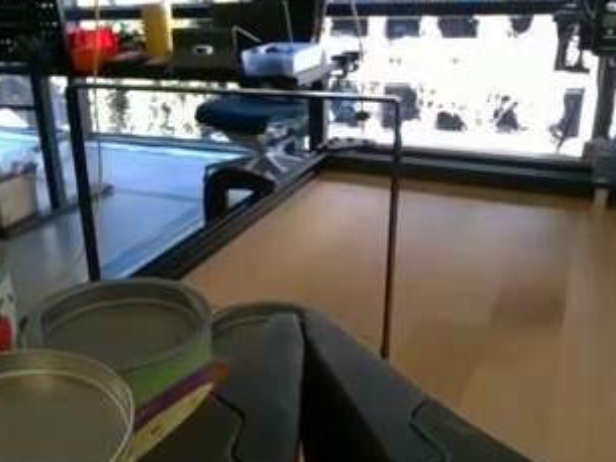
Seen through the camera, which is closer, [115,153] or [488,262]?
[488,262]

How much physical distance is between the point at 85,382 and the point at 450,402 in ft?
0.898

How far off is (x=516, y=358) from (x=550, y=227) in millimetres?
254

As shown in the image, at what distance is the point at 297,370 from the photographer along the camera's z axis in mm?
83

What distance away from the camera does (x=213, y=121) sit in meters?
2.976

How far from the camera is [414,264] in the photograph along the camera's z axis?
576 mm

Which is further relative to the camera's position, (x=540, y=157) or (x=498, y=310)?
(x=540, y=157)

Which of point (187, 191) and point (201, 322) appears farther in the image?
point (187, 191)

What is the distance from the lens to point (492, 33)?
3.258 metres

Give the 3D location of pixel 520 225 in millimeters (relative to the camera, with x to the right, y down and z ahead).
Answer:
(204, -5, 658)

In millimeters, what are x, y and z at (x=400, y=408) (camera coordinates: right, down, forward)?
(10, 19, 73)

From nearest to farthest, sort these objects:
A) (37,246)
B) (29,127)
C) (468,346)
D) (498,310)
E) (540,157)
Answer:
(468,346)
(498,310)
(540,157)
(37,246)
(29,127)

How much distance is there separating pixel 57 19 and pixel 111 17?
1.454 metres

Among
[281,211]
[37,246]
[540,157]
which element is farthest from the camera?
[37,246]

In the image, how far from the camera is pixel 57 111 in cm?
304.0

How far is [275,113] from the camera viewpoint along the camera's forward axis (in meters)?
2.806

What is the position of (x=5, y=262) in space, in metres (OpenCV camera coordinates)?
(-0.132, 0.014, 0.269)

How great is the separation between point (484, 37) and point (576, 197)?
2748 mm

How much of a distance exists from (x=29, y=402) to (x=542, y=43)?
3.420 metres

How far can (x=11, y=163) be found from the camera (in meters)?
2.813

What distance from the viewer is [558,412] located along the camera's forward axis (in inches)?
15.34

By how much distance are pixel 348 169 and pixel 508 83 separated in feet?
8.950

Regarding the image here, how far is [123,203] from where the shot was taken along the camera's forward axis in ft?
10.295
